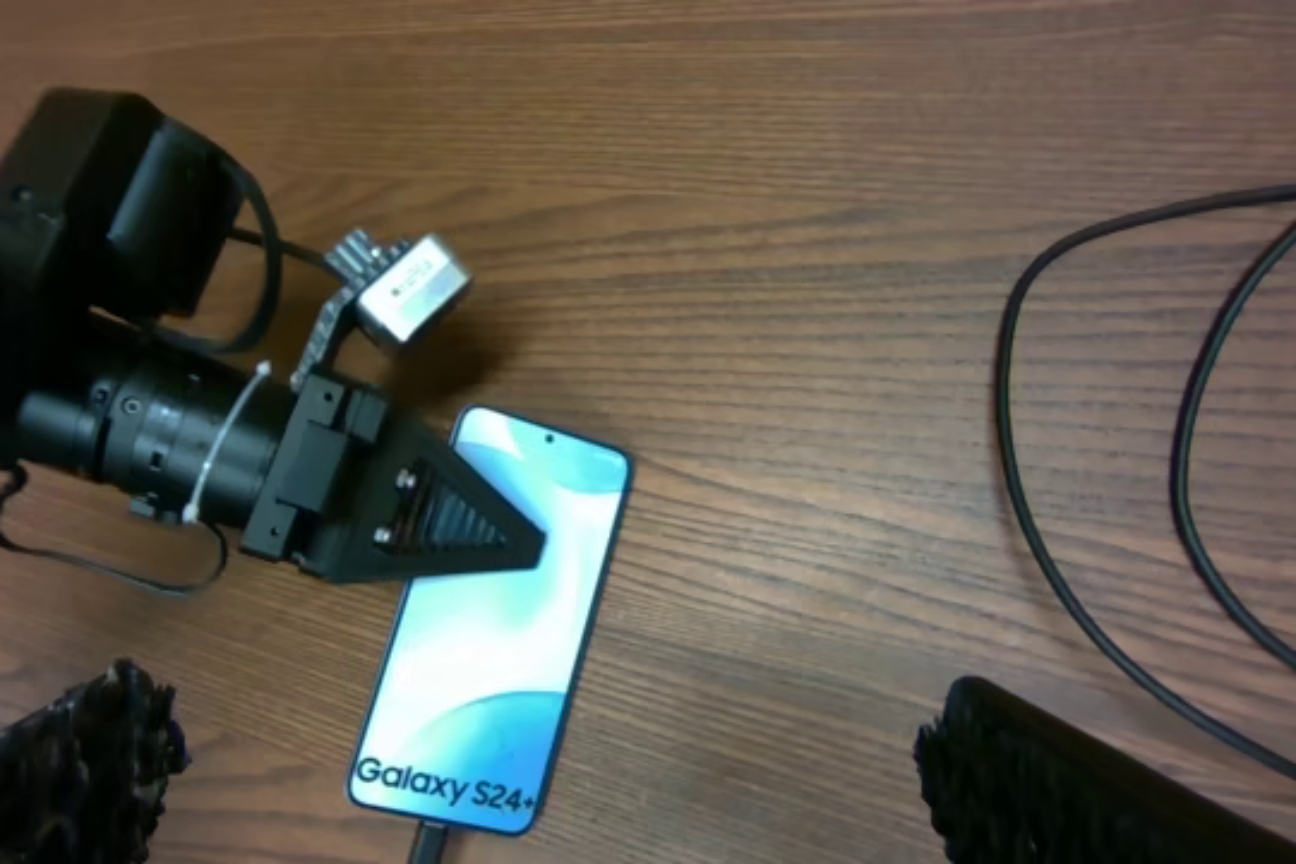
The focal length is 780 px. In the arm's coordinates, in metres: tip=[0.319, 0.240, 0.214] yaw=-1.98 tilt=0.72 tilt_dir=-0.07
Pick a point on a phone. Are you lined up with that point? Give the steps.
Phone: pixel (493, 627)
Spot straight below the gripper: (727, 653)
Gap right in the image ≈ -0.090 m
Gap up in the image ≈ 0.009 m
Image right, in the arm's axes = (cos(yaw), sin(yaw)) = (cos(-1.98), sin(-1.98)) = (-0.398, -0.917)
Image up, in the arm's axes = (-sin(yaw), cos(yaw)) = (0.917, -0.398)
Move = gap right × image right + gap up × image up = -0.090 × (-0.398, -0.917) + 0.009 × (0.917, -0.398) = (0.044, 0.079) m
New position = tip + move = (0.319, 0.240) + (0.044, 0.079) = (0.363, 0.319) m
Distance to move = √(0.044² + 0.079²) = 0.090 m
Lined up (within 0.02 m)? 0.090 ≥ 0.02, so no
